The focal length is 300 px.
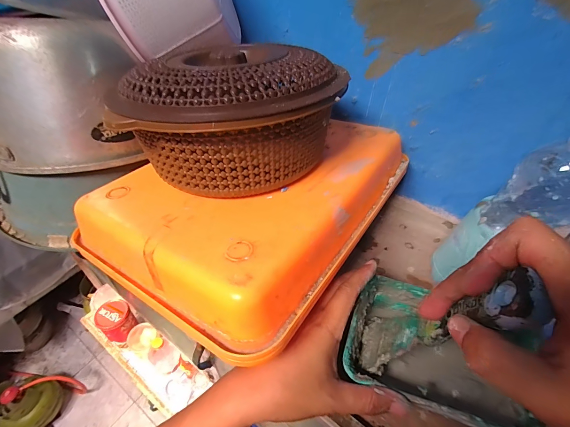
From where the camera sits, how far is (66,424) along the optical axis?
1611 mm

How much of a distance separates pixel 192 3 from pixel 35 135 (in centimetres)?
22.6

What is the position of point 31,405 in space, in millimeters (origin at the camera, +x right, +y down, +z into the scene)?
(-1251, 948, 1463)

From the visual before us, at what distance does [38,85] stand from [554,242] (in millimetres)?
439

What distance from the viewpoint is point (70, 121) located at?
0.327 metres

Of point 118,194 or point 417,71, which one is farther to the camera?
point 417,71

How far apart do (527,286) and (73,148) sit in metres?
0.423

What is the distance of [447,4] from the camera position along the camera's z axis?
30.6 cm

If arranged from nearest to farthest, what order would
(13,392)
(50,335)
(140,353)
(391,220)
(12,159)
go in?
(12,159), (391,220), (140,353), (13,392), (50,335)

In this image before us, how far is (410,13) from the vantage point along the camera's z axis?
32.9cm

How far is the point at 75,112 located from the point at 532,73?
0.478m

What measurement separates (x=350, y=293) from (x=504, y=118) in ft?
0.881

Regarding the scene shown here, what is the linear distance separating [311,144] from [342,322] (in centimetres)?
16.3

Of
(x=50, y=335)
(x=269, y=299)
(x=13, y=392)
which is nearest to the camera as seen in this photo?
(x=269, y=299)

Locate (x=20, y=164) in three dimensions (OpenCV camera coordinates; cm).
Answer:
(-30.3, -5.6, 33.9)

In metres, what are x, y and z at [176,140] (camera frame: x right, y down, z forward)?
(-0.087, -0.059, 0.239)

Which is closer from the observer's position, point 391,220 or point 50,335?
point 391,220

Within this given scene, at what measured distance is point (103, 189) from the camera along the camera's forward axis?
31.2 centimetres

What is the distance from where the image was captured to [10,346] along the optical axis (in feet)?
5.088

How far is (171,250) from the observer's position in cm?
23.2

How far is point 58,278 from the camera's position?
1548 mm

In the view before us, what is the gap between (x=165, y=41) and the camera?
0.344 m

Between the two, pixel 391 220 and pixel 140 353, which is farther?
pixel 140 353
